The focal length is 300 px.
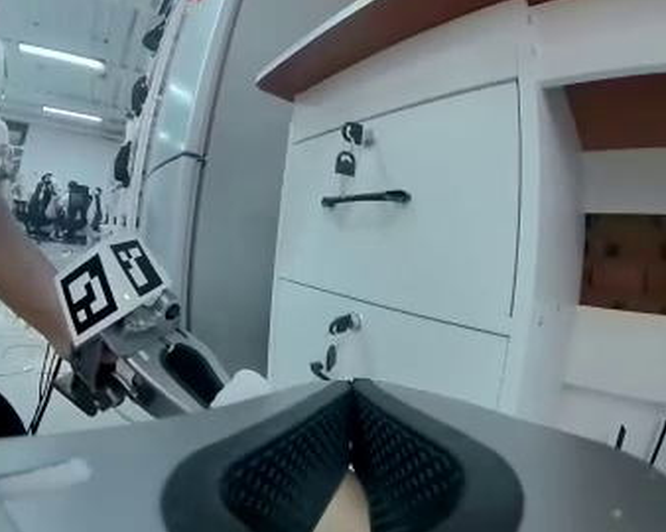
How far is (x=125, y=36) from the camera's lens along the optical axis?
9.226ft

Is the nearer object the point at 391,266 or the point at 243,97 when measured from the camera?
the point at 391,266

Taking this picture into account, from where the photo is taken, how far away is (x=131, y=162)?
141.4 cm

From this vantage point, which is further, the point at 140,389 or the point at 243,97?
the point at 243,97

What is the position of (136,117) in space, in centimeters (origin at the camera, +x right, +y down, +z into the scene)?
(-118.0, -85.6, 149.4)

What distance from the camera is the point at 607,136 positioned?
1.048 feet

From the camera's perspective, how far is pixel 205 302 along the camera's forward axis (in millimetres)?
700

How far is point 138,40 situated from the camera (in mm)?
2937

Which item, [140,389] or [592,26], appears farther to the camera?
[140,389]

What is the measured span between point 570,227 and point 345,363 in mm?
288

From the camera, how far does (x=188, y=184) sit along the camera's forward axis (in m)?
0.629

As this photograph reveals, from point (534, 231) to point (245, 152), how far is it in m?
0.722

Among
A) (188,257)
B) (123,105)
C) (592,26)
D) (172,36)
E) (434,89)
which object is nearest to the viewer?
(592,26)

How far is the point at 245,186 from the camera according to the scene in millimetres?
743

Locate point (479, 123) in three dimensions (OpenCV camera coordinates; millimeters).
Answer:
(107, -104, 190)

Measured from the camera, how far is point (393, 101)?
25.2 cm

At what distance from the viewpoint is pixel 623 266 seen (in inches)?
16.58

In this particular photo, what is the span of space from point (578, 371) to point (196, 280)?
0.791 m

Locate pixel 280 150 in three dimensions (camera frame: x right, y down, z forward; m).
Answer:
(-0.151, -0.324, 0.806)

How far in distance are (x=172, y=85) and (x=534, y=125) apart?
1060 millimetres

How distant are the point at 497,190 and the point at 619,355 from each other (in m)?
0.427

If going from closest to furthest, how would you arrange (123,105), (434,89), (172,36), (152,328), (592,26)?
(592,26) → (434,89) → (152,328) → (172,36) → (123,105)

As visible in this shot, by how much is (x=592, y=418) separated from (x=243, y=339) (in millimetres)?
793
